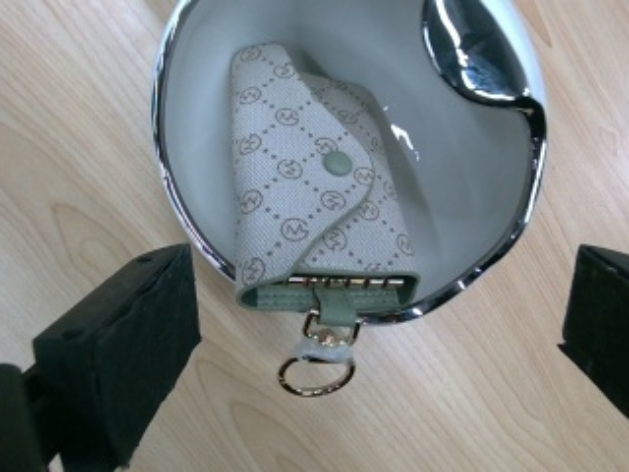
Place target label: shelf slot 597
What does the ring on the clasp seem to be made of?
It seems to be made of shiny, gold-coloured metal.
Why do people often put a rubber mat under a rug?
It helps stop the rug from sliding on a smooth floor.
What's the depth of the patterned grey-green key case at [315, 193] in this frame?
Roughly 14.0 centimeters.
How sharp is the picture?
Slightly soft and low-resolution, but clear enough
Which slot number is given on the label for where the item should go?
Slot 597
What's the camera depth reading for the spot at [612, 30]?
Roughly 26.6 centimeters.
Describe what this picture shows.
A patterned key case with a green snap and a metal ring rests in a shiny-rimmed white bowl on a wood-grain surface, with dark gripper jaws on either side.
